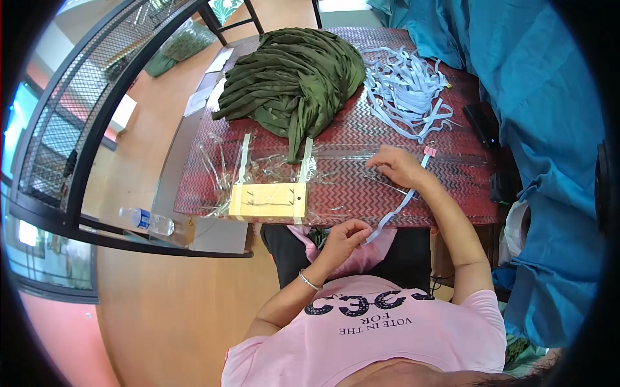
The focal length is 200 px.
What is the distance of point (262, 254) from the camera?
3.173 ft

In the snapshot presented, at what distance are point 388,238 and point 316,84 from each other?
0.436m

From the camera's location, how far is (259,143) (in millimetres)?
561

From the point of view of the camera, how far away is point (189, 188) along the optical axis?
0.574m

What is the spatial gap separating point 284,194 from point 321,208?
0.304 feet

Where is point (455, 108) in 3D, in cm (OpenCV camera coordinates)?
(46.6, -25.3, 45.8)

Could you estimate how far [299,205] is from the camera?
45.9cm

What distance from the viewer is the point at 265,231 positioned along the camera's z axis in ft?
2.010

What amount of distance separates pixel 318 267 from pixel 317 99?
37.4 centimetres

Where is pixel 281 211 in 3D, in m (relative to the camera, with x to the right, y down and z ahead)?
(-0.060, 0.052, 0.465)

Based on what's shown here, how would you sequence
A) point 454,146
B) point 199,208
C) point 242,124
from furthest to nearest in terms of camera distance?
point 242,124 > point 199,208 > point 454,146

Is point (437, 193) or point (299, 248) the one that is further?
point (299, 248)

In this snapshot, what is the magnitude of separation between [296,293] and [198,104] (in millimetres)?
898

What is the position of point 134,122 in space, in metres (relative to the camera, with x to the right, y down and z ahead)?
(-2.190, -0.851, 1.708)

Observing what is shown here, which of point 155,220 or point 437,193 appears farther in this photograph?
point 155,220

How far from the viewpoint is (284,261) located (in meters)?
0.565

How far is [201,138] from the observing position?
24.70 inches

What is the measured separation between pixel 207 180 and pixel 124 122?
2.489 m

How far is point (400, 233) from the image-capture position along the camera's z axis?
543 mm

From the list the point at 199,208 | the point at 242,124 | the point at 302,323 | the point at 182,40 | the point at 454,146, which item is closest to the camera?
the point at 302,323

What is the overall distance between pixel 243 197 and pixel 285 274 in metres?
0.261

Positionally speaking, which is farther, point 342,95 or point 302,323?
point 342,95

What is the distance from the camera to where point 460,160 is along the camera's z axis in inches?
16.48
